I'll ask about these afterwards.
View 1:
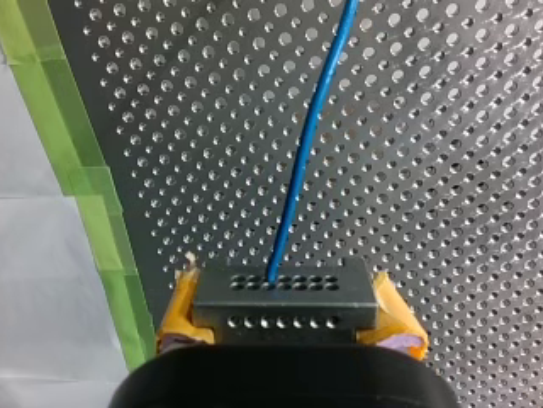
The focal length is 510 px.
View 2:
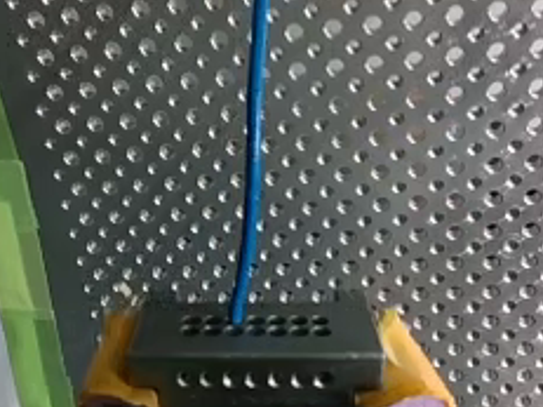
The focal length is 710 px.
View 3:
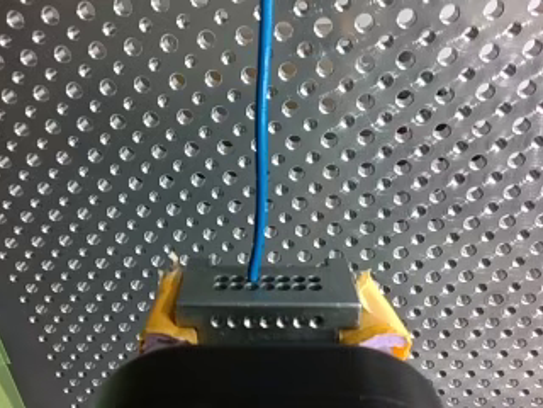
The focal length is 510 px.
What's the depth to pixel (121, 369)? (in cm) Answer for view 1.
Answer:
The camera is 56.9 centimeters from pixel (121, 369).
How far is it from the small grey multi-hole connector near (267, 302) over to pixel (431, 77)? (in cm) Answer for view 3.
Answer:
Roughly 19.8 centimeters in a straight line.
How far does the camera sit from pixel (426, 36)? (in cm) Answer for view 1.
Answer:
Its depth is about 37.4 centimeters.
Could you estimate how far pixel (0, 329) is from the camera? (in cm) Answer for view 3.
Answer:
Maybe 39.4 centimeters.
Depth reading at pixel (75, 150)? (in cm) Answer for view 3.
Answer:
30.7 centimeters or so.
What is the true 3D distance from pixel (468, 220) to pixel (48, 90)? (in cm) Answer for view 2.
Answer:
Just about 25.0 centimeters.
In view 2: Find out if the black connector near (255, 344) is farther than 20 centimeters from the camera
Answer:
Nope.
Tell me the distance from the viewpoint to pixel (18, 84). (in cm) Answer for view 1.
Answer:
Its depth is about 42.8 centimeters.
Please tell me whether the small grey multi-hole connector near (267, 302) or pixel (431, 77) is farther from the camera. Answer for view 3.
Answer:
Pixel (431, 77), it's more distant.
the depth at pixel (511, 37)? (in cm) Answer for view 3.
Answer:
It's about 25.4 centimeters away.
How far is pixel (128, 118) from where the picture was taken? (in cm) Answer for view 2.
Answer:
Pixel (128, 118) sits about 40.7 centimeters away.
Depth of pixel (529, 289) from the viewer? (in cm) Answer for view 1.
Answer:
Approximately 45.9 centimeters.
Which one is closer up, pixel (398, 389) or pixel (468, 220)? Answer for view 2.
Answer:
Should be pixel (398, 389).
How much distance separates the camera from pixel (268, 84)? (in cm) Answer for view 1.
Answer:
Maybe 40.2 centimeters.
